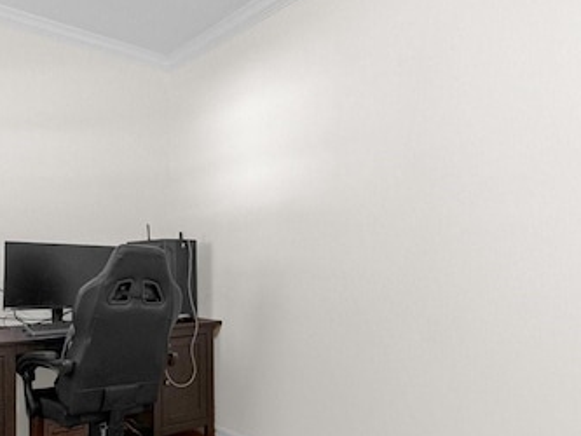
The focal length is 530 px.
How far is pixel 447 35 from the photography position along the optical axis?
241 centimetres

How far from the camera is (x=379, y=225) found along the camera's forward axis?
2.61 metres

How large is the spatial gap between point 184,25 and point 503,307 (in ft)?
9.28

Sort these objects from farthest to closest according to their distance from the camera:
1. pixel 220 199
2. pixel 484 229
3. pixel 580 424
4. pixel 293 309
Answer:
pixel 220 199 → pixel 293 309 → pixel 484 229 → pixel 580 424

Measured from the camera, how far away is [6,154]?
3.46 m

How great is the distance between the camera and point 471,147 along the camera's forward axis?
2.27 m

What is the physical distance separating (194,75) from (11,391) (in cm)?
249

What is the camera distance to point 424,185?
2.43m

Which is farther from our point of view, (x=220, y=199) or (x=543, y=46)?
(x=220, y=199)

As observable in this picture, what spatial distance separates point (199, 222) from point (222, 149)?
0.56 m

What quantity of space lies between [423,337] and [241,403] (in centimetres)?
151

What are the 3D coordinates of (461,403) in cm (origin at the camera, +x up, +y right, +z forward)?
(-80, 73, 219)

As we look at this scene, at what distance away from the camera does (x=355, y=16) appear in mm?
2844

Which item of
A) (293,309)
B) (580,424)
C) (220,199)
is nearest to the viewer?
(580,424)

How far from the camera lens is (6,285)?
309 cm

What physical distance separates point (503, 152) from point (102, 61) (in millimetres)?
3010

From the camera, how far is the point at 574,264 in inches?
74.9

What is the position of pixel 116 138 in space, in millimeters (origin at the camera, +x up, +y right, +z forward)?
(575, -1294, 3993)

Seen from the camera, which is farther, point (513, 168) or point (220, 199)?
point (220, 199)

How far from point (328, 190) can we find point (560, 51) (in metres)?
1.27

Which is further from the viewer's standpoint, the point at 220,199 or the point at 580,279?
the point at 220,199

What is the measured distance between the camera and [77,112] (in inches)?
150

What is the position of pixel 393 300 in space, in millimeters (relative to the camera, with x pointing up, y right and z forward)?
(-404, 495, 2510)
